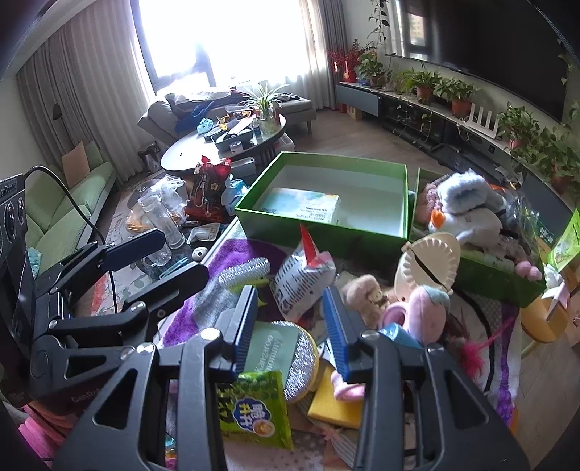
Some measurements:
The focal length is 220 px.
Give me the direct distance from pixel [281, 45] to the pale green sachet located at [269, 349].
(a) 4 ft
(b) 1 ft
(c) 9 ft
(d) 2 ft
c
Find the distance between pixel [297, 46] and the camera.
(a) 1 ft
(b) 3 ft
(c) 6 ft
(d) 13 ft
c
Check whether the distance from the camera to the pale green sachet located at [269, 349] exceeds 1 ft.
(a) Yes
(b) No
b
Give me the range from the camera to pixel [305, 132].
(a) 14 ft
(b) 3 ft
(c) 7 ft
c
Estimate the distance between the camera and pixel [140, 98].
(a) 5 ft
(b) 8 ft
a
Find the distance between pixel [363, 116] and the camera.
(a) 7 ft
(b) 4 ft
a
What distance is pixel [281, 45] from the camera at?
(a) 6 ft
(b) 10 ft
(c) 17 ft
(d) 4 ft
a
Looking at this photo, is pixel [368, 172] or the green snack packet located at [255, 408] farther from where the picture was taken?
(a) the green snack packet located at [255, 408]
(b) pixel [368, 172]
b
